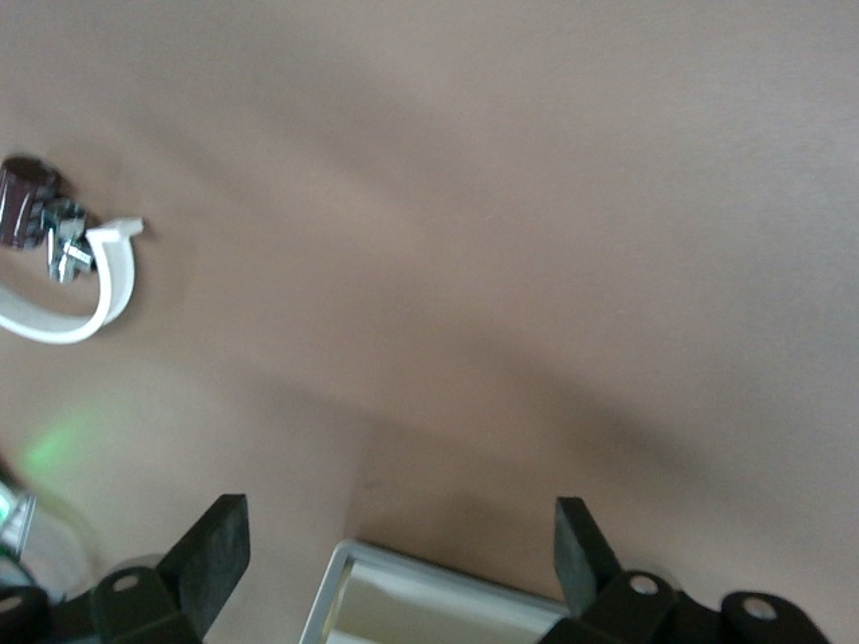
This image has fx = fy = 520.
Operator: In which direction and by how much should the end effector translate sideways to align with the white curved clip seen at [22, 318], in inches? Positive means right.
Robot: -12
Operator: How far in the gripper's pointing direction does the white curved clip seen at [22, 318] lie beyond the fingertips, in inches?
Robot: 10
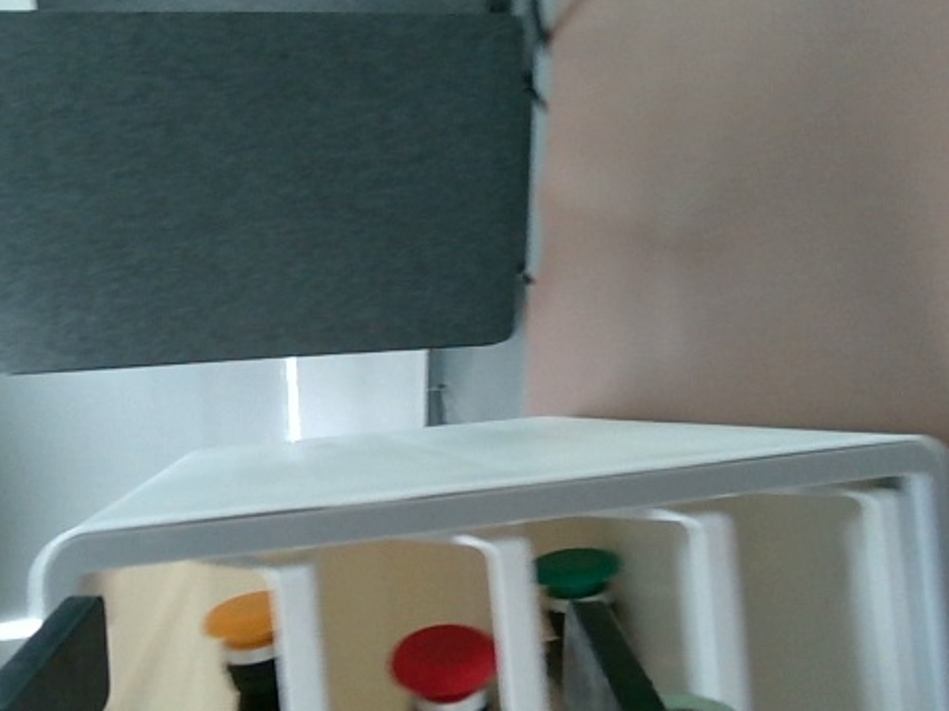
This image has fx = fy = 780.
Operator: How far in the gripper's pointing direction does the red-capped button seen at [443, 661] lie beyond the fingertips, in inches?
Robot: 4
